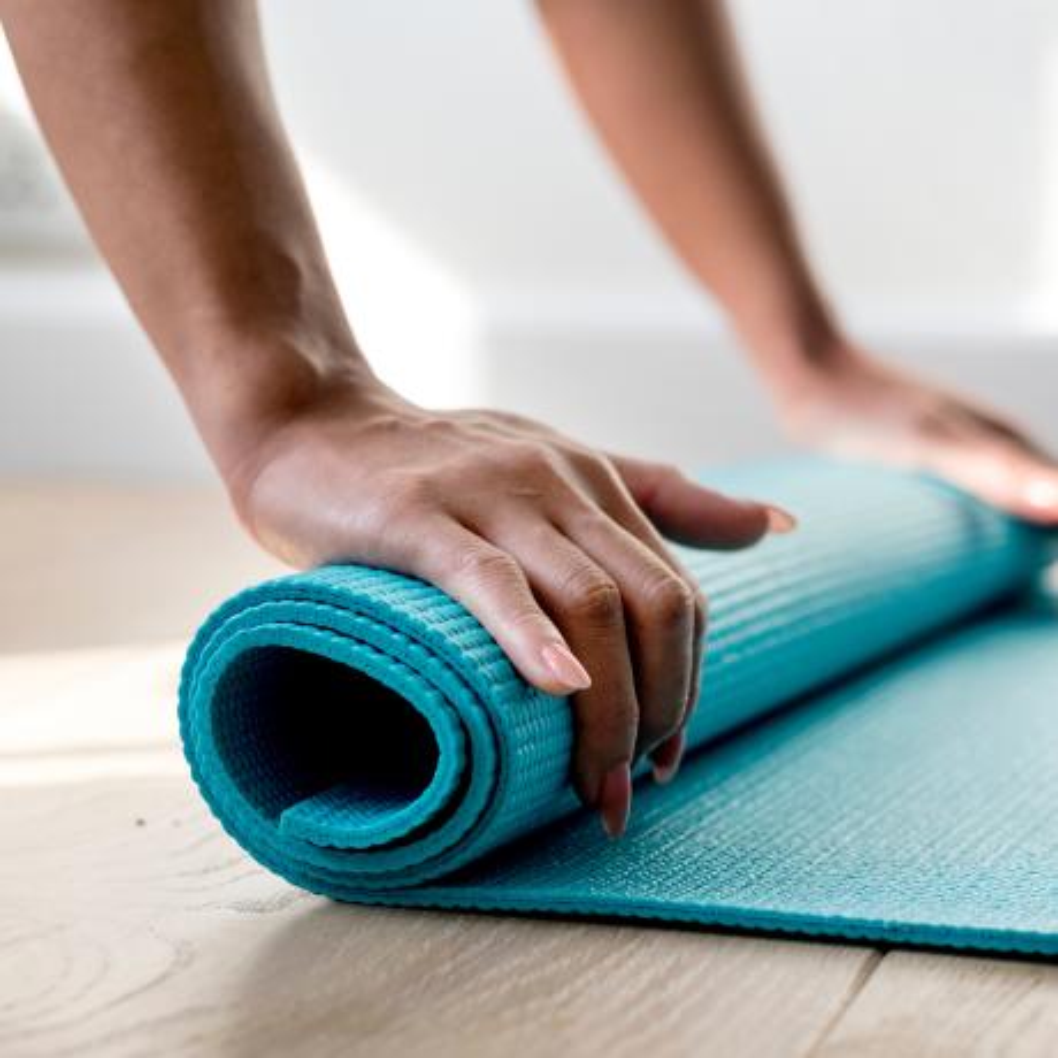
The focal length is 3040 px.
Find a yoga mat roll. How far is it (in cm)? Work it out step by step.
Pixel: (484, 750)
Opposite edges: (208, 799), (1043, 557)
Size in the image = √((1043 − 208)² + (799 − 557)²) = 869 px
True size ≈ 29.0 cm
Distance from the camera = focal length × true size ÷ size in the image = 3040 × 29.0 ÷ 869 = 101.4 cm
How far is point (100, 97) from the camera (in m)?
1.099
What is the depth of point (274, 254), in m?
1.095
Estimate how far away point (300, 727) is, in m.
1.039
